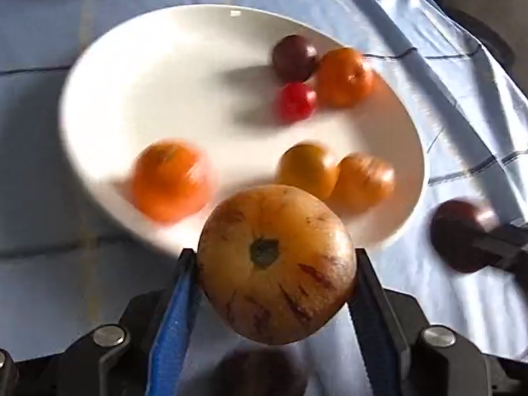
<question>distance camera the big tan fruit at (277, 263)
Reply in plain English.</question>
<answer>The z-distance from the camera to the big tan fruit at (277, 263) is 102 mm.</answer>
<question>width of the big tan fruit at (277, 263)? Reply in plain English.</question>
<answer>Measured across, the big tan fruit at (277, 263) comes to 45 mm.</answer>
